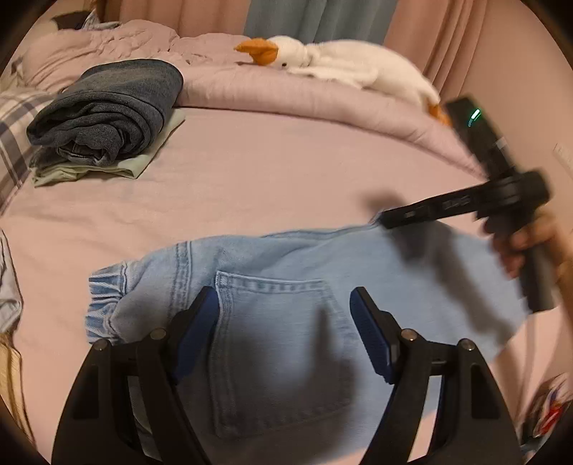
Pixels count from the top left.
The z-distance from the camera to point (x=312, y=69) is 42 centimetres.
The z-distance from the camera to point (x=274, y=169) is 26 centimetres.
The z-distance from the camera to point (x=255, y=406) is 10 centimetres.
